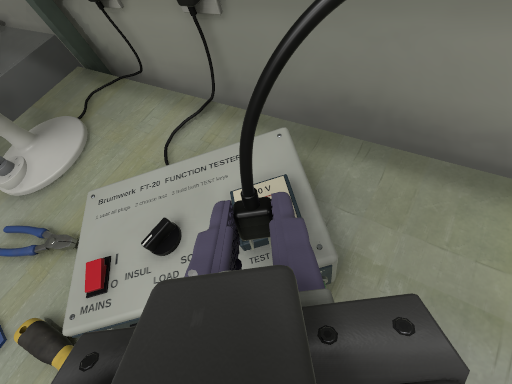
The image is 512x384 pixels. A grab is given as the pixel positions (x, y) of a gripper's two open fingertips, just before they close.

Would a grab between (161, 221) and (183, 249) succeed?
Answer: Yes

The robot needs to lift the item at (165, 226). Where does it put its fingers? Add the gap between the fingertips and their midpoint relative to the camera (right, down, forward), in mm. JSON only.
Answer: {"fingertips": [[138, 268], [190, 212]], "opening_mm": 73, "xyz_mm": [-92, 48, 259]}

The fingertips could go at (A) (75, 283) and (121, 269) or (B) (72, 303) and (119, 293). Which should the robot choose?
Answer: A

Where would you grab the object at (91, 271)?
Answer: [[80, 281], [116, 271]]

